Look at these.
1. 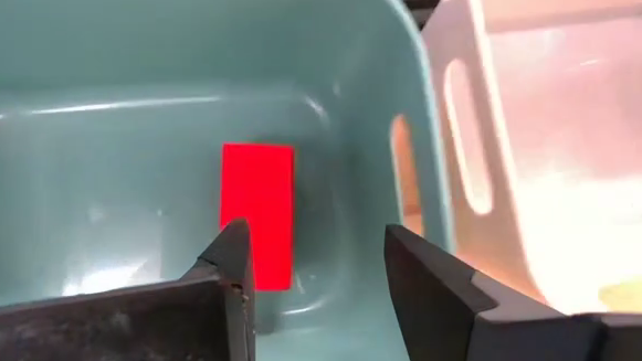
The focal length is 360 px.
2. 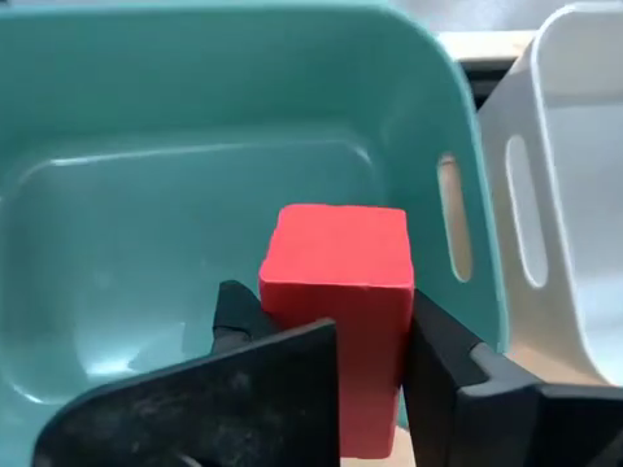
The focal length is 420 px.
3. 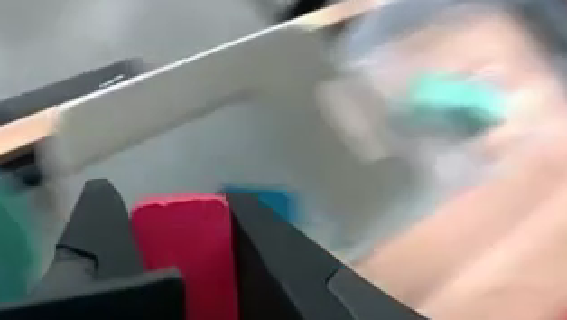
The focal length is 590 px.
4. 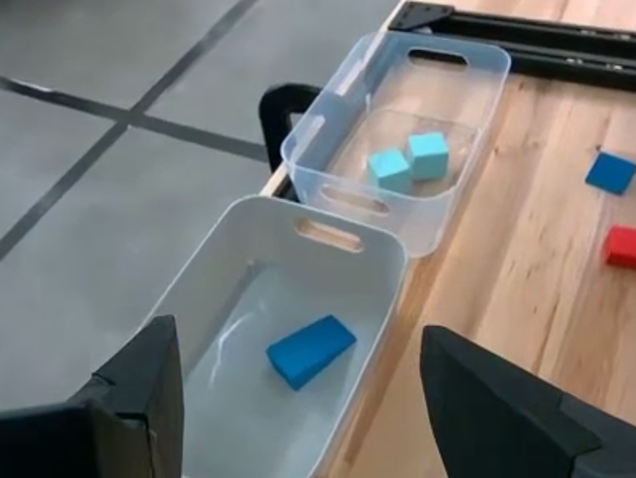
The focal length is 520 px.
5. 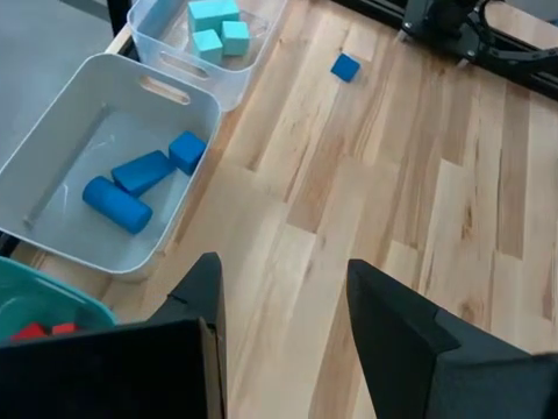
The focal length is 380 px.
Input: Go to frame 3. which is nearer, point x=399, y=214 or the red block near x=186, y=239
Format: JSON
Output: {"estimate": "red block near x=186, y=239"}
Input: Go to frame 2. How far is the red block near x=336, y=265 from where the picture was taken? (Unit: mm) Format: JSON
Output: {"estimate_mm": 82}
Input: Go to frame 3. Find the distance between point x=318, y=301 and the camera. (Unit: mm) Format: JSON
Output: {"estimate_mm": 70}
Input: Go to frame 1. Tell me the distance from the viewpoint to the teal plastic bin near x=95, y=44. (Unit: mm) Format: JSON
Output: {"estimate_mm": 135}
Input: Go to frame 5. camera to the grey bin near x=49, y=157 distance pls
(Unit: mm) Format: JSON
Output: {"estimate_mm": 357}
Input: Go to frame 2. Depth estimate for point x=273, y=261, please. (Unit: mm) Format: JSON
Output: {"estimate_mm": 84}
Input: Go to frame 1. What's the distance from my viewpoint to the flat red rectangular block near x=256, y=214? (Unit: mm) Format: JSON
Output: {"estimate_mm": 146}
